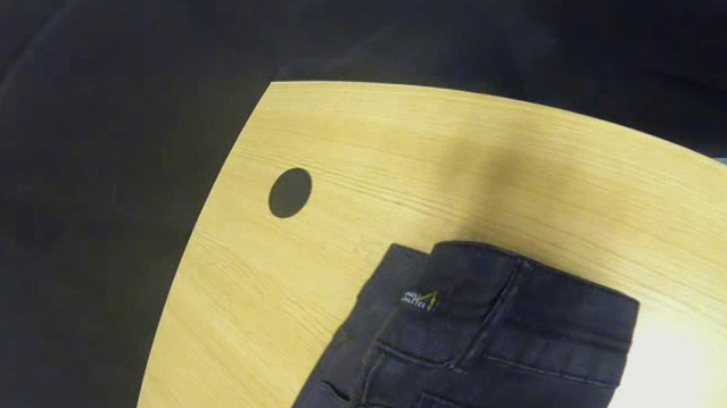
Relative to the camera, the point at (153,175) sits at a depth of 330 mm.
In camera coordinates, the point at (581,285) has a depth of 189 mm.
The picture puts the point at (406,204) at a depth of 282 mm.
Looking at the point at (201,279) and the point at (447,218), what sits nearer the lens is the point at (447,218).
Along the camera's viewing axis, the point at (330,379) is 244 mm out.
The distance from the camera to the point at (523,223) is 231 mm.
